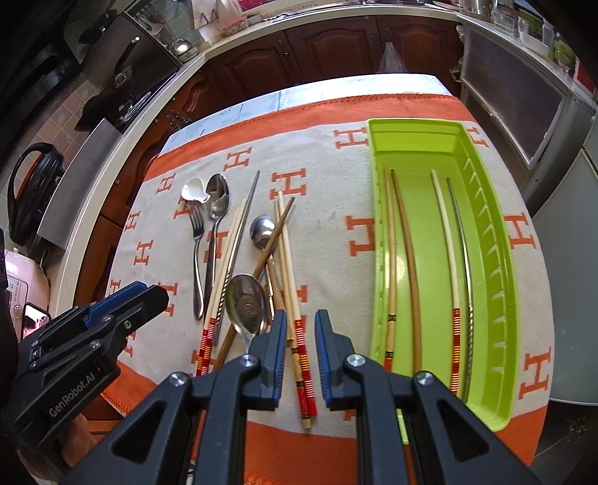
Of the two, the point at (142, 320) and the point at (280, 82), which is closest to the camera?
point at (142, 320)
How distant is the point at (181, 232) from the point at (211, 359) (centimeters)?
18.7
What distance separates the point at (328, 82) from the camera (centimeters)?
35.8
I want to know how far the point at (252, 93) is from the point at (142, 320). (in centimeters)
109.5
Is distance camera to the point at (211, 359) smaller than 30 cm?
Yes
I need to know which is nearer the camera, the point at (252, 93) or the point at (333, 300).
point at (333, 300)
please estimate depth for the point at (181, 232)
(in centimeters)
30.1
